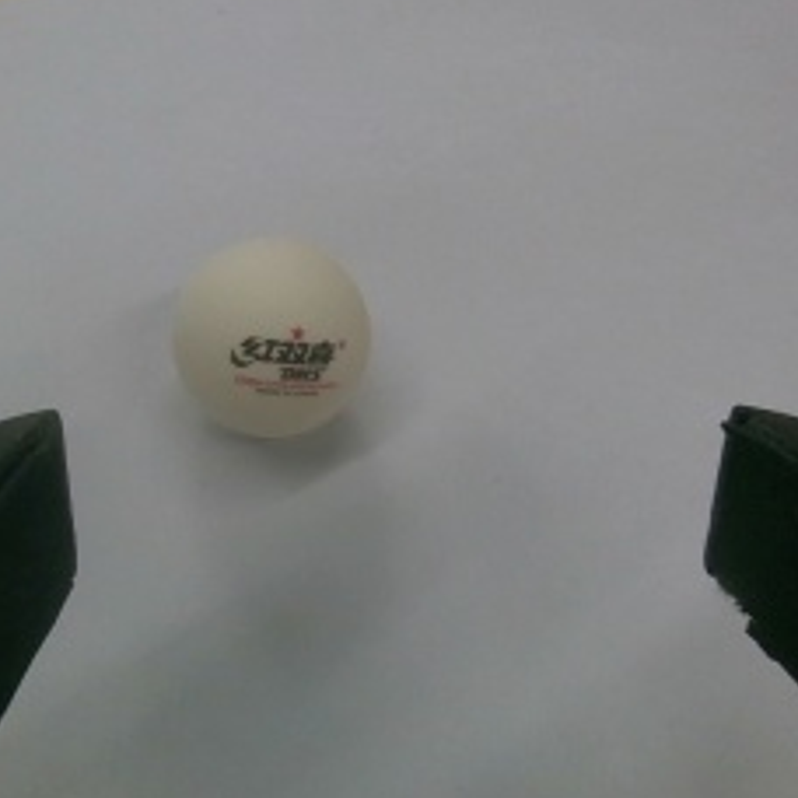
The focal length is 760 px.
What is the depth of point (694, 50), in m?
0.266
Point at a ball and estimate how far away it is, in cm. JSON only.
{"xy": [274, 337], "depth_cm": 13.6}
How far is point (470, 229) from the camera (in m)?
0.207
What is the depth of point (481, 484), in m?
0.162
